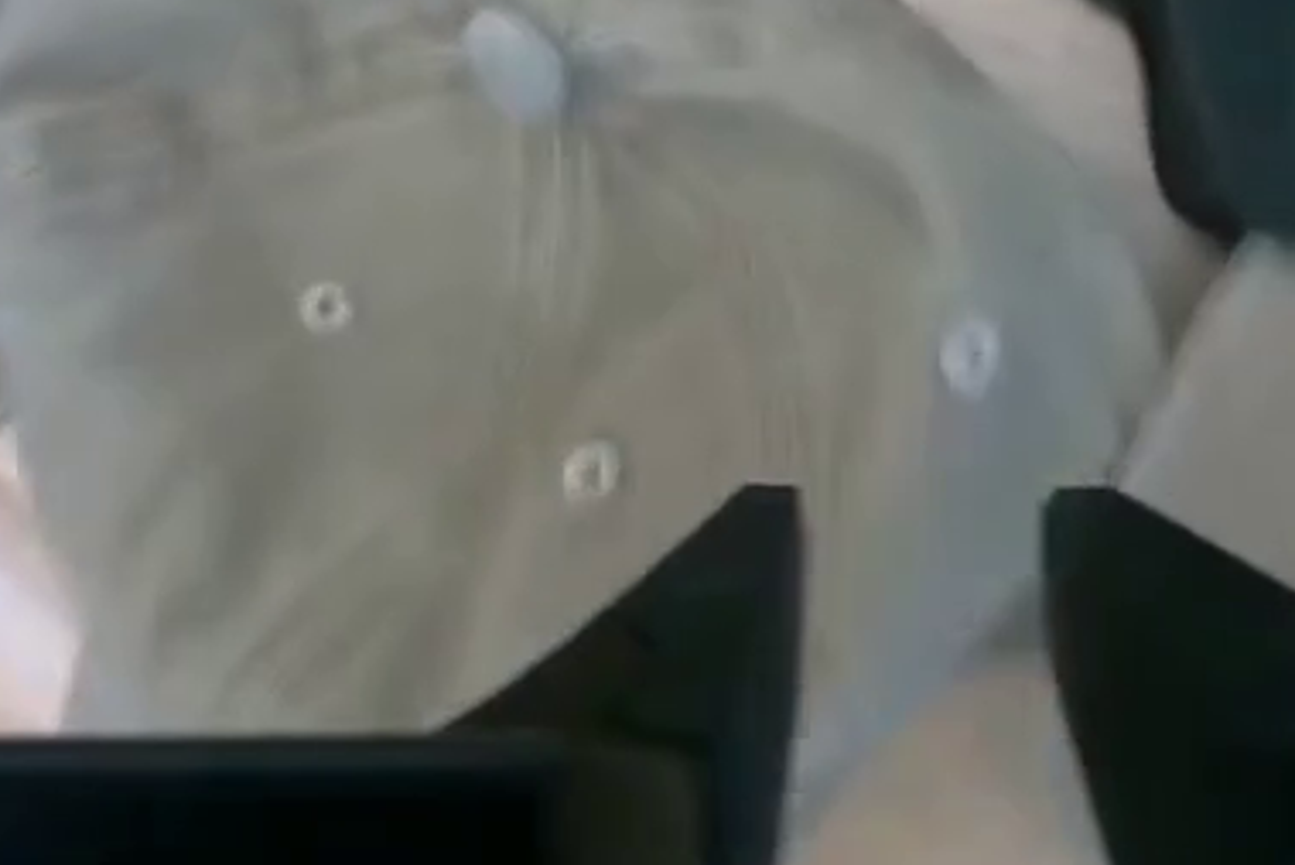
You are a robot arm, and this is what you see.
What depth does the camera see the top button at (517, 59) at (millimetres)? 151 millimetres
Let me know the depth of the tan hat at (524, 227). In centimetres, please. 18.2 centimetres
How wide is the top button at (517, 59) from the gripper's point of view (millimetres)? 17 millimetres
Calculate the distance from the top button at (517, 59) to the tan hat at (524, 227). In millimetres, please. 38 millimetres
